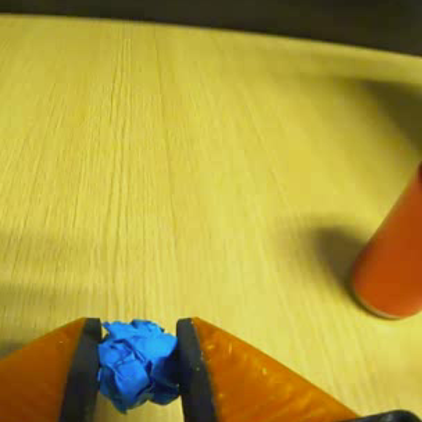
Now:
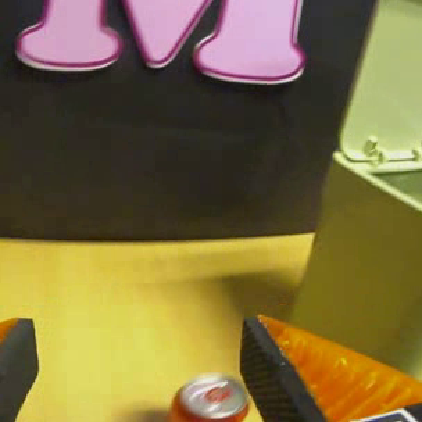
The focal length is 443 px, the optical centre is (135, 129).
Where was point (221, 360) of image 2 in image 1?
[392, 166]
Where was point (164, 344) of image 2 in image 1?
[318, 142]
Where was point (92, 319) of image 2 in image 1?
[223, 106]
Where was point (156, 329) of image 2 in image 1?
[305, 124]
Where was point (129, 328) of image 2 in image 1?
[274, 119]
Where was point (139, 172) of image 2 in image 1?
out of view
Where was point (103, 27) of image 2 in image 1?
out of view
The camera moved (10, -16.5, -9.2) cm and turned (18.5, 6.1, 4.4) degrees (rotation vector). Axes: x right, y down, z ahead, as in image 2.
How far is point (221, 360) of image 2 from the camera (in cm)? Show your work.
Same point in image 1: (392, 166)
Lens distortion: too large to triangulate
Depth by eye ≈ 45.1 cm
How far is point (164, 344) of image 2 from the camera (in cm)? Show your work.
Same point in image 1: (318, 142)
Lens distortion: too large to triangulate
Depth by eye ≈ 47.3 cm
